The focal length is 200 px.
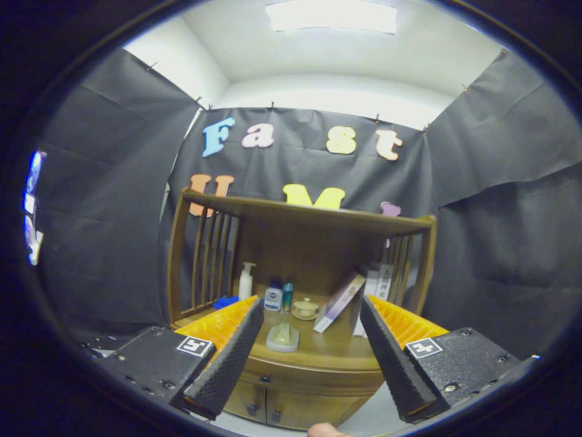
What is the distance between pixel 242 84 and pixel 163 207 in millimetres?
1562

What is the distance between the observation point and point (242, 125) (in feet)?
4.246

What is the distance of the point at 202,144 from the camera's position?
131.8cm

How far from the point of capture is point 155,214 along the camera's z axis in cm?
104.7

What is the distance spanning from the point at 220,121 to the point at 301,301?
1559mm

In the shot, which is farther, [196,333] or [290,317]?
[290,317]

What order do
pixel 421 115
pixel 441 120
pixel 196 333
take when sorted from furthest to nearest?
pixel 421 115 > pixel 441 120 > pixel 196 333

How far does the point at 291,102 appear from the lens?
131.2 centimetres

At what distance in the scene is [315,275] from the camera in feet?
2.174

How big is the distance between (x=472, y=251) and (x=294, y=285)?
810mm

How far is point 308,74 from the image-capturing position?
137.7 cm

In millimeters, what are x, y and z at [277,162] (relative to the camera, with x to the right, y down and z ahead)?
(-88, -397, 1179)

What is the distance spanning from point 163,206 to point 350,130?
4.704ft

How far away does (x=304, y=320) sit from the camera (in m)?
0.584

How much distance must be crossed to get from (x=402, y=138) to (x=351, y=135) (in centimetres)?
37.1

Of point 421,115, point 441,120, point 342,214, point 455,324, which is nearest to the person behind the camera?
point 342,214

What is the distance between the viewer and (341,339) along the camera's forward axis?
1.467 ft

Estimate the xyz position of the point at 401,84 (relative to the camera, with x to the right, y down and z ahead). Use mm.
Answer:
(979, -1505, 1183)

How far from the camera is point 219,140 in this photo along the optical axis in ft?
4.237

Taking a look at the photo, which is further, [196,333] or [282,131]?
[282,131]

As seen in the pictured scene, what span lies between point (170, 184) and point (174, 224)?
1042 millimetres

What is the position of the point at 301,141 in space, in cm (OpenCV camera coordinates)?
(5.3, -57.9, 119.7)

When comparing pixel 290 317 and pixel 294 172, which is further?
pixel 294 172
